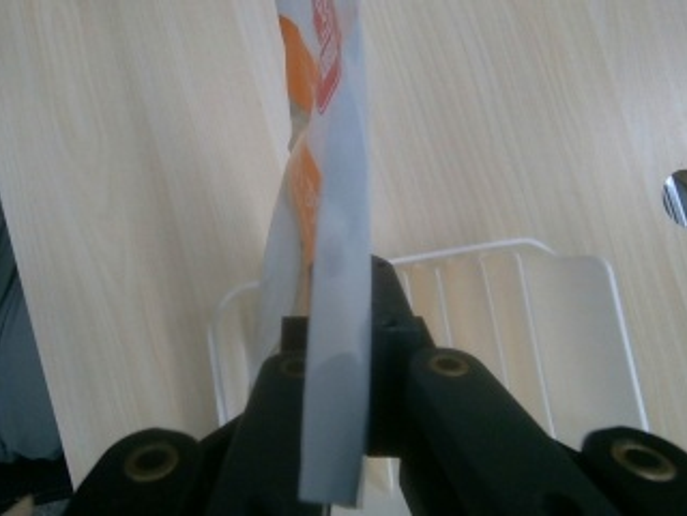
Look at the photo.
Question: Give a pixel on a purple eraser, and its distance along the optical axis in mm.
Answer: I can't see the purple eraser here.

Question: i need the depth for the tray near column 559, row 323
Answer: It's 302 mm away.

